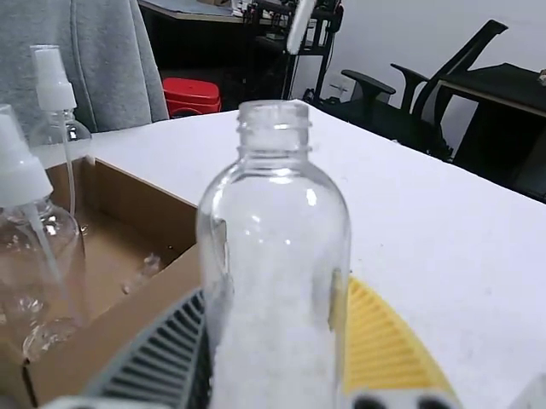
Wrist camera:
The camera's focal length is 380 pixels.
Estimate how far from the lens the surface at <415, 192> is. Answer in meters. 0.494 meters
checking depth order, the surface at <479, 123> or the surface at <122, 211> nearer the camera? The surface at <122, 211>
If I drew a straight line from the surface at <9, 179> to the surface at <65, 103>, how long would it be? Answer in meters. 0.123 meters
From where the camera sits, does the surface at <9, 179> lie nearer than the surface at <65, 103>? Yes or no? Yes
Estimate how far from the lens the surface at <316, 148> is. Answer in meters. 0.573 meters
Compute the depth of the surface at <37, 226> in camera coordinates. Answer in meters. 0.180 meters
